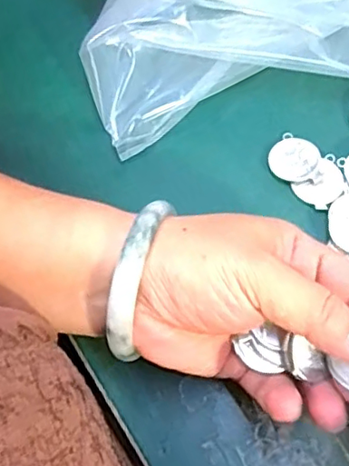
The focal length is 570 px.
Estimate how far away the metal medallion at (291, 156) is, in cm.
33.4
